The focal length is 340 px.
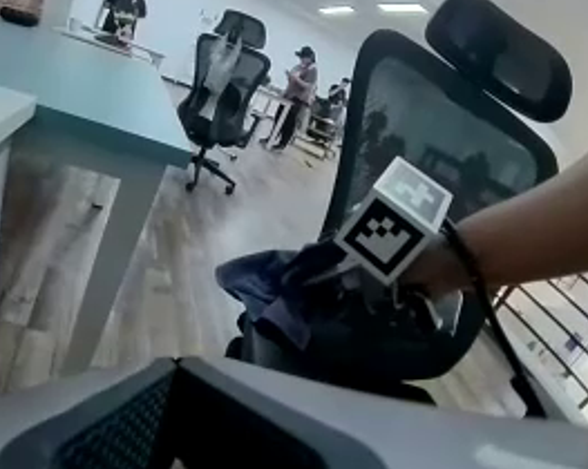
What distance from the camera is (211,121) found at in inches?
82.31

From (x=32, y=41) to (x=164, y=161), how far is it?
0.722 m

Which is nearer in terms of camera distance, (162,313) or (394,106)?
(394,106)

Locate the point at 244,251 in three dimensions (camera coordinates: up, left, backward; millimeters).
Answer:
(-97, 270, -1920)

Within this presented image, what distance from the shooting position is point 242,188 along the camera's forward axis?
2812 mm

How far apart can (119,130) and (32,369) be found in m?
0.779

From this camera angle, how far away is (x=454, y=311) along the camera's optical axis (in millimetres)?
362

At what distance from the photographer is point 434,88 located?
1.874ft

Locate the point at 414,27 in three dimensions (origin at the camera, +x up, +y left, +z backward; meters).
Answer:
(2.976, -1.995, -4.750)

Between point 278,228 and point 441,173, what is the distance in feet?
6.148

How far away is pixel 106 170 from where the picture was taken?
1.250ft

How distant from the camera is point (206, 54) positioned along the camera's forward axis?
6.160 ft

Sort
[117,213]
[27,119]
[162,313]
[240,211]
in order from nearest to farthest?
[27,119]
[117,213]
[162,313]
[240,211]

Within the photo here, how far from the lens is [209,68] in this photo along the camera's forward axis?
73.37 inches

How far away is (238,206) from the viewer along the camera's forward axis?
95.52 inches

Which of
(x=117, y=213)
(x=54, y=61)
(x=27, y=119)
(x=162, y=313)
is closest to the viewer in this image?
(x=27, y=119)

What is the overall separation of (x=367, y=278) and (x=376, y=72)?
13.87 inches

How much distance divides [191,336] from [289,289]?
2.906 feet

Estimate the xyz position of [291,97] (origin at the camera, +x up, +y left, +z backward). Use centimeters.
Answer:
(183.4, -4.0, -444.4)

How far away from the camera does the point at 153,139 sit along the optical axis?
0.363 meters

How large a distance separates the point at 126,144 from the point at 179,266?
1.190 m

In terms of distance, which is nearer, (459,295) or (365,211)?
(365,211)

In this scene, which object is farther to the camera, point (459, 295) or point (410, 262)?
point (459, 295)
